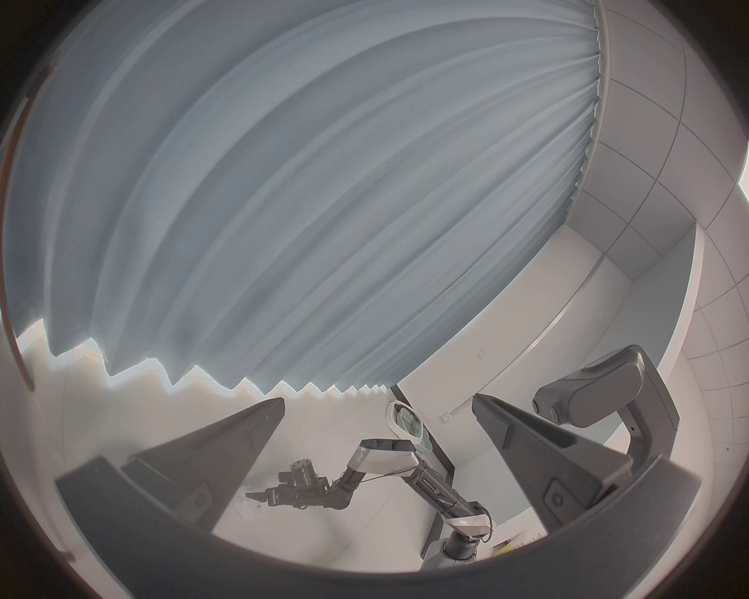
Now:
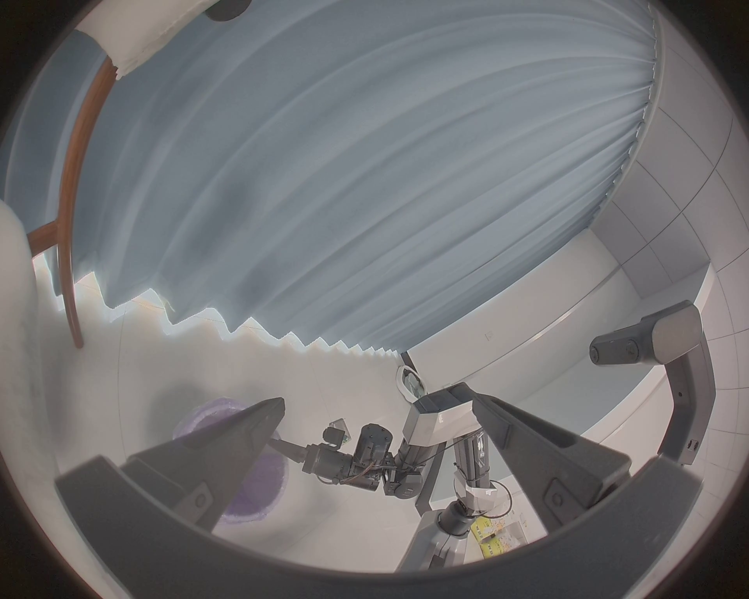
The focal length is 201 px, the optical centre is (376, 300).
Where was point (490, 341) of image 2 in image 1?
[484, 359]
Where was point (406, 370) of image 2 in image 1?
[398, 405]
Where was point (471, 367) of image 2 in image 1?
[471, 391]
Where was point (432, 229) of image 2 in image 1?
[376, 243]
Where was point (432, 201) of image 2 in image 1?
[369, 209]
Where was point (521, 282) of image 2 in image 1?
[506, 291]
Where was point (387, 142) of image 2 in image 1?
[295, 146]
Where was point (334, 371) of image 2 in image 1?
[306, 419]
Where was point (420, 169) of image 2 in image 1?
[338, 170]
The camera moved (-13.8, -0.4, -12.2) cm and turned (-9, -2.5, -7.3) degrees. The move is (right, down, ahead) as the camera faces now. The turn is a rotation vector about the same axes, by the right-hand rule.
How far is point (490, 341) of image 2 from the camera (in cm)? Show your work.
Match in image 1: (484, 359)
Lens distortion: too large to triangulate
Depth ≈ 192.7 cm
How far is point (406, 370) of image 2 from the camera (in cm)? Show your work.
Match in image 1: (398, 405)
Lens distortion: too large to triangulate
Depth ≈ 206.0 cm
